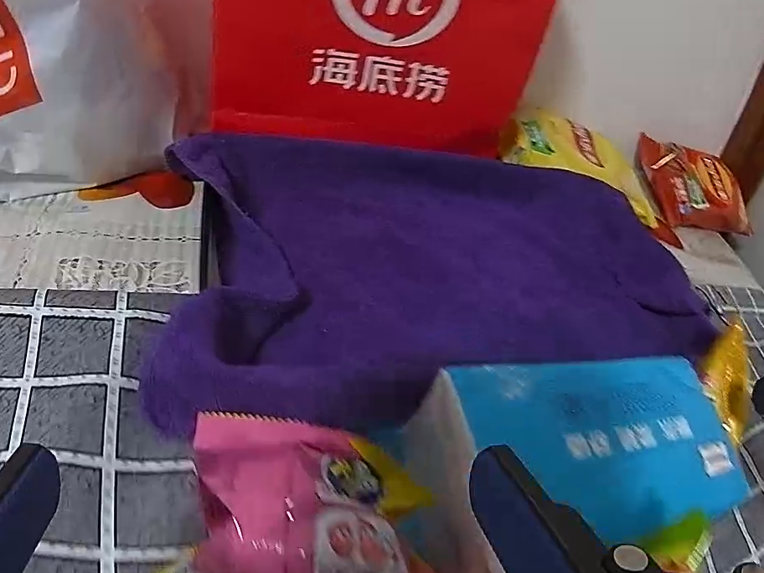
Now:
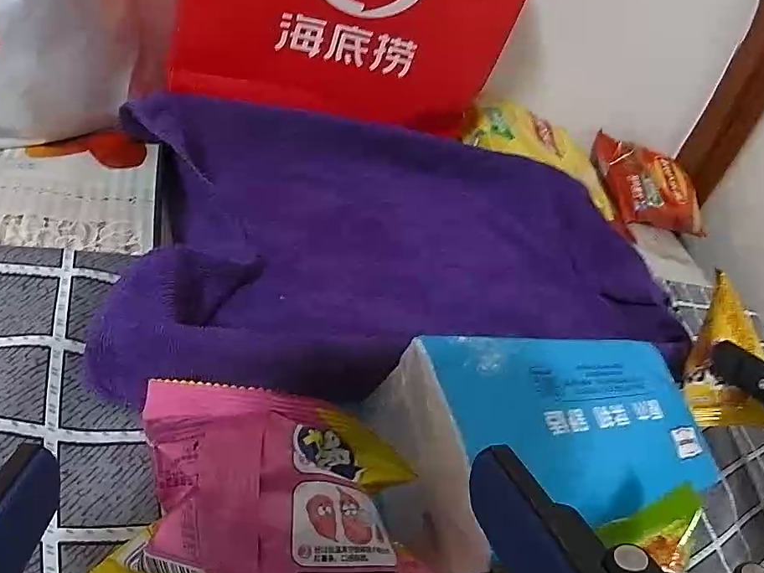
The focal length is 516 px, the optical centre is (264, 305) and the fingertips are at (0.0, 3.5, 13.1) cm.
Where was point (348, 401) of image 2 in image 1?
[383, 429]
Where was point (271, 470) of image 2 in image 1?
[297, 498]
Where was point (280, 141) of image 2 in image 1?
[319, 175]
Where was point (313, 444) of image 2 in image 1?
[341, 473]
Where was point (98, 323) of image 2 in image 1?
[150, 361]
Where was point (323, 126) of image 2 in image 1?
[362, 157]
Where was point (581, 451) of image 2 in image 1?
[603, 475]
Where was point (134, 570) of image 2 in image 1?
out of view
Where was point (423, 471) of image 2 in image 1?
[449, 494]
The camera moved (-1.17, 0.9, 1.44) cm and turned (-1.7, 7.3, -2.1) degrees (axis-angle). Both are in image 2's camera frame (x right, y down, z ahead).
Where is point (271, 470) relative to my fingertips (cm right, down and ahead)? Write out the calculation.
In image 1: (297, 498)
Lens distortion: small
With the camera's turn undone = (297, 498) rotated by (1.7, -7.3, 2.1) degrees = (224, 481)
Shift in x = 224 - 271 = -47 px
Pixels from centre = 224 - 264 = -40 px
Depth = (focal length * move right - pixels from centre * move ahead) / shift = (516 * (-1.17) - (-40) * 1.44) / (-47) = (-603.72 - (-57.6)) / (-47) = -546.12 / (-47) = 11.6 cm
Right of the camera: about 0.2 cm
Down from the camera: about 3.9 cm
Offset = (right, down, depth) - fingertips = (0.2, 3.9, 11.6) - (0.0, 3.5, 13.1) = (0.2, 0.4, -1.5) cm
Between the fingers? yes
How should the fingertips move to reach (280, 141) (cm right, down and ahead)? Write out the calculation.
In image 1: (319, 175)
Lens distortion: too large to triangulate
Depth: about 33.3 cm
Right of the camera: about 1.0 cm
Down from the camera: about -11.0 cm
Offset = (right, down, depth) - fingertips = (1.0, -11.0, 33.3) - (0.0, 3.5, 13.1) = (1.0, -14.5, 20.2) cm
Between the fingers? no
